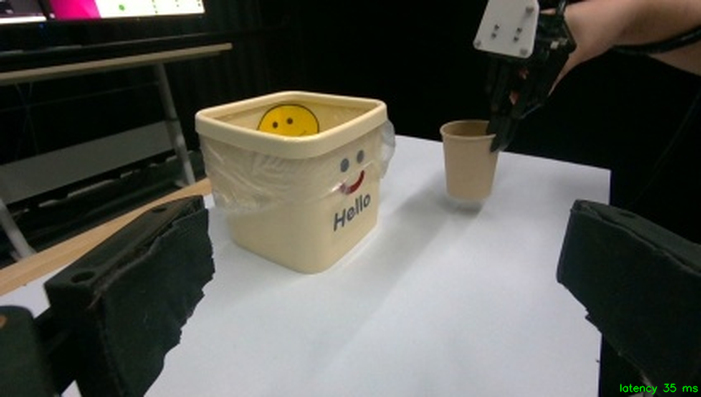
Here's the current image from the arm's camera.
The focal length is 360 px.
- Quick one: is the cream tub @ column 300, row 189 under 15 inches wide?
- yes
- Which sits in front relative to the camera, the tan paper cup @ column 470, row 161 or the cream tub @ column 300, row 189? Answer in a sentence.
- Comparing the tan paper cup @ column 470, row 161 and the cream tub @ column 300, row 189, the smaller distance from the camera belongs to the cream tub.
